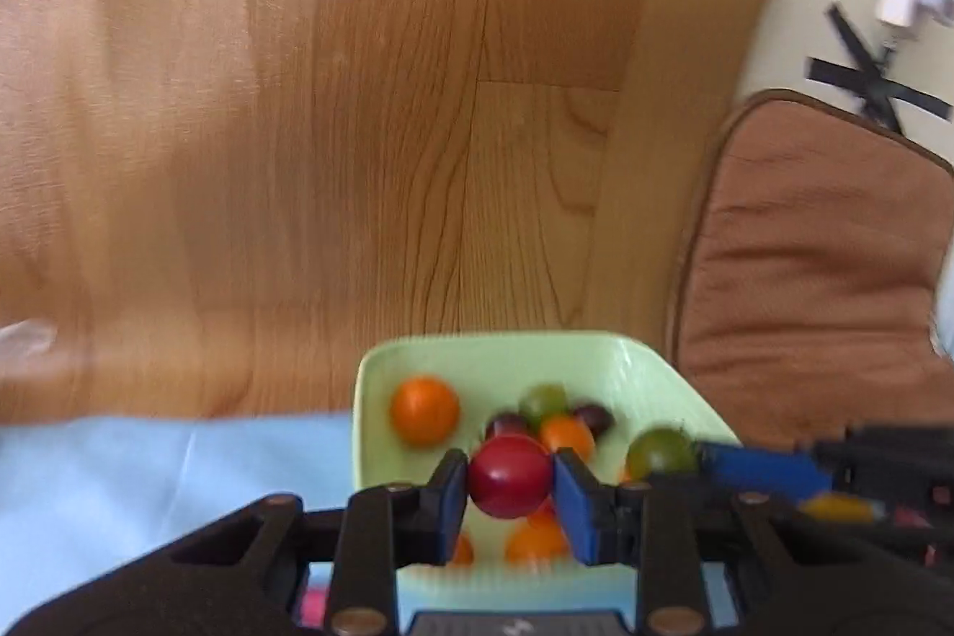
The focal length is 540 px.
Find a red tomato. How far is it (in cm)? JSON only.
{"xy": [509, 471], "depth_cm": 14.7}
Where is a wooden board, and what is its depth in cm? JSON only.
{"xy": [265, 109], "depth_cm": 25.2}
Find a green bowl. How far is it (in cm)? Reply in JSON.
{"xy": [489, 370], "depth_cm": 31.5}
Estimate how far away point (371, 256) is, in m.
0.324
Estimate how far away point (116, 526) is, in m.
0.201
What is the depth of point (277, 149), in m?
0.267
